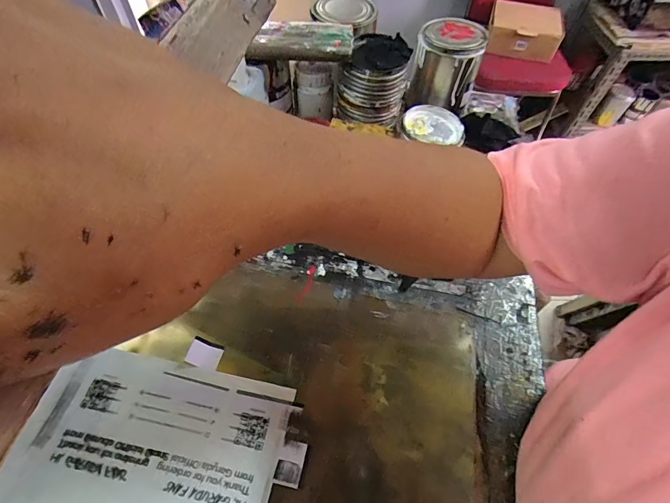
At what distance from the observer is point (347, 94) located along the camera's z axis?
22.46 inches

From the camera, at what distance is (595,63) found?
1612 mm

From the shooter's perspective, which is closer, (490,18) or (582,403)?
(582,403)

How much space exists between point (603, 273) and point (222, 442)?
0.38 m

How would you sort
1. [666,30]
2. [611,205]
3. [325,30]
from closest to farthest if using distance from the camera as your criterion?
[611,205] → [325,30] → [666,30]

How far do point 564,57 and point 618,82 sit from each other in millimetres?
316

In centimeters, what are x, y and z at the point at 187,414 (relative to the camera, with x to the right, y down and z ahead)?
(-16.3, 18.0, 40.7)

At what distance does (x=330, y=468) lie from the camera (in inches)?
24.40

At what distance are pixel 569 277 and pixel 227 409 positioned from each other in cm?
35.9

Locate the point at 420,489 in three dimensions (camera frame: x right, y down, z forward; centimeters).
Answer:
(11.9, 33.1, 51.2)

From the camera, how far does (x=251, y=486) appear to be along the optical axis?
0.37 meters

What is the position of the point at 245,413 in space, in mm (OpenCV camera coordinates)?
(-100, 179, 407)

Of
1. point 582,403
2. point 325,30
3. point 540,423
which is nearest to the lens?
point 582,403

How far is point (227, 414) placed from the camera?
0.41 m

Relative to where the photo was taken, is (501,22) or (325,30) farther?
(501,22)

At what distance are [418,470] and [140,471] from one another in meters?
0.36

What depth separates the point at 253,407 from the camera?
1.347 ft

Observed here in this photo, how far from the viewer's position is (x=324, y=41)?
1.707ft

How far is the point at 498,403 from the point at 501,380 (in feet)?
0.09

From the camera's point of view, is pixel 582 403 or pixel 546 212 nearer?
pixel 546 212

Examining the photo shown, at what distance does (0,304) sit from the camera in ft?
0.22

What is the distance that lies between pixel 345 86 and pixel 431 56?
152 millimetres

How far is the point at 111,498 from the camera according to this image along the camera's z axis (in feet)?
1.20
